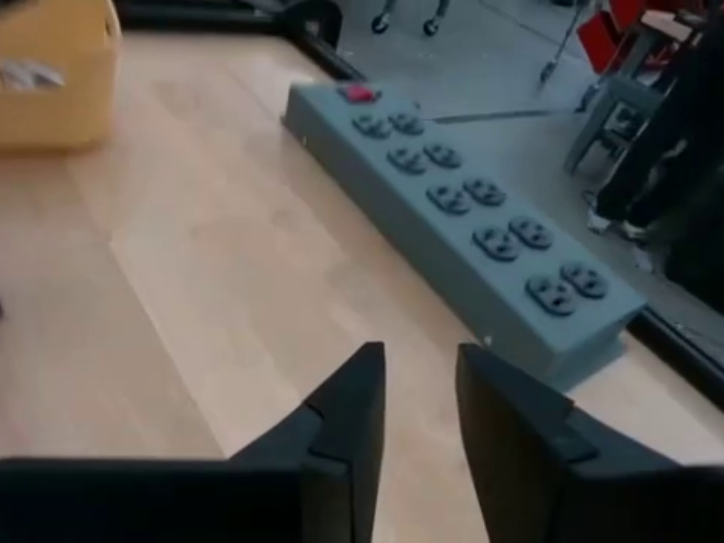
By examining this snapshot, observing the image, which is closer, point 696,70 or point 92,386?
point 92,386

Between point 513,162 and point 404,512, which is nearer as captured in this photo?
point 404,512

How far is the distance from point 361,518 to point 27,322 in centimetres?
24.2

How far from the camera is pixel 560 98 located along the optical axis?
11.706ft

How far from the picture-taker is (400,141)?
1.339ft

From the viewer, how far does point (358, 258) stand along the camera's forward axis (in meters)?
0.35

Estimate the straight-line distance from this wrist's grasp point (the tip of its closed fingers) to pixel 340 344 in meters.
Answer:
0.18

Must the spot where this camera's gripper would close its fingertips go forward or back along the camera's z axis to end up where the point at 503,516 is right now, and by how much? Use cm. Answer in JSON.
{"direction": "back", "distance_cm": 3.2}

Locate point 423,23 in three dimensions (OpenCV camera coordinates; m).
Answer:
(0.497, -1.998, 3.935)

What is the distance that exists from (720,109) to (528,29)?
3186mm

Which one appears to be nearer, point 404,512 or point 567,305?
point 404,512

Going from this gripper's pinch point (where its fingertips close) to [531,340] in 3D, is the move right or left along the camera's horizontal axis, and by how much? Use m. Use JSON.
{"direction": "right", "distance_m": 0.087}

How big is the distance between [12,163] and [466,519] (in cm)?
34.9

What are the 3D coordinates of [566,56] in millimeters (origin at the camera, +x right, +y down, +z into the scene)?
(1693, -1775, 3991)

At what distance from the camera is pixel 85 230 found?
29.9 cm

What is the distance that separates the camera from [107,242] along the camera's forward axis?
0.975 feet

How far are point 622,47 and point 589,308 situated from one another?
3.61 meters

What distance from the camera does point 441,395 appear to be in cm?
28.2

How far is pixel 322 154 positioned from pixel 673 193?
231.7 cm

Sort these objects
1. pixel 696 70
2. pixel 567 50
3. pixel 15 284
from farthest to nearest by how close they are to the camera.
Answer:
1. pixel 567 50
2. pixel 696 70
3. pixel 15 284

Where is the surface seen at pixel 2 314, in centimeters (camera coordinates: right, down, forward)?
(-17.7, 2.1, 24.4)

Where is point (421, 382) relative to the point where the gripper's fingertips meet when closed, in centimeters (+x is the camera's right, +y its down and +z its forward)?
(2.1, 4.5, 17.7)

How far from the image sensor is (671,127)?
6.907 ft

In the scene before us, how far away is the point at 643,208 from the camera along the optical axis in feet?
7.55

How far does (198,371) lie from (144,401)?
29mm

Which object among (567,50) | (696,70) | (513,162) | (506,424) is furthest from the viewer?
(567,50)

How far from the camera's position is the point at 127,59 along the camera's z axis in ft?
1.53
